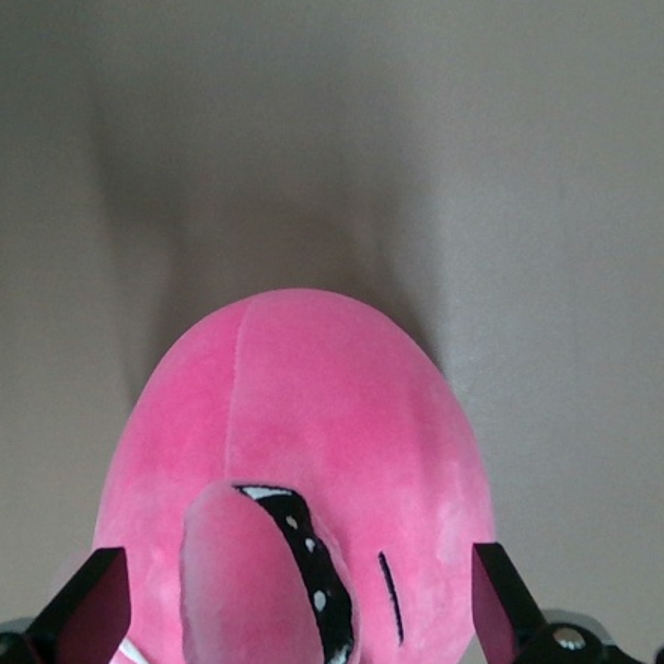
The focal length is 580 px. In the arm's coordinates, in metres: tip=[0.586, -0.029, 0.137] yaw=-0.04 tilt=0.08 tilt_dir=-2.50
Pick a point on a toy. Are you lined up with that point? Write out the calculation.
Toy: at (307, 461)
Going straight down, the gripper lands at: (301, 554)
Offset right in the picture ≈ 0.001 m
Offset up in the picture ≈ 0.023 m
Picture right, in the arm's axes = (cos(yaw), sin(yaw)) = (cos(-0.04), sin(-0.04)) = (0.999, -0.040)
Picture up, in the arm's axes = (-sin(yaw), cos(yaw)) = (0.040, 0.999)
Move = offset right × picture right + offset up × picture up = 0.001 × (0.999, -0.040) + 0.023 × (0.040, 0.999) = (0.002, 0.023) m
Goal = tip + move = (0.586, -0.029) + (0.002, 0.023) = (0.588, -0.006) m
Length of the move = √(0.002² + 0.023²) = 0.023 m
Lined up (within 0.02 m)? 0.023 ≥ 0.02, so no
